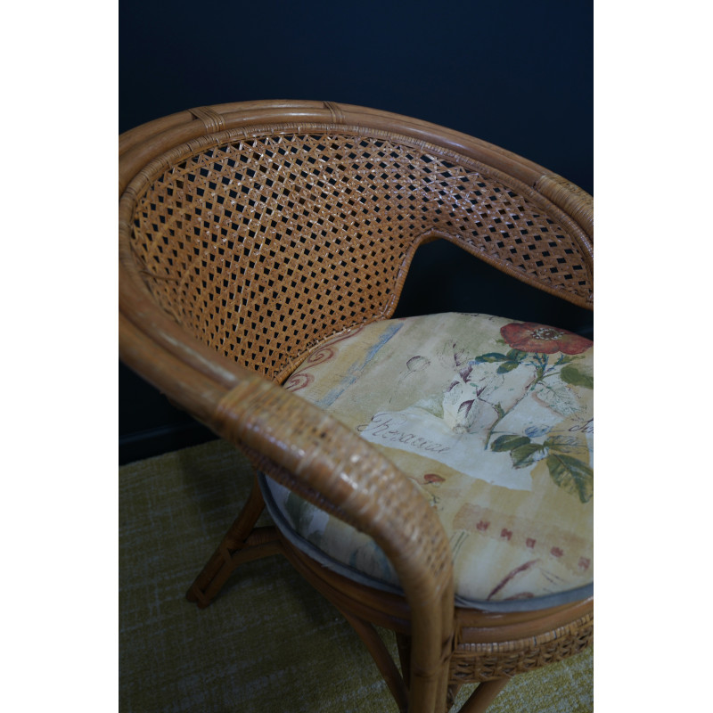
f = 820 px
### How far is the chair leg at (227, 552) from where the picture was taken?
1075mm.

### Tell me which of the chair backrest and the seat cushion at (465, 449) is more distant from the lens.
The chair backrest.

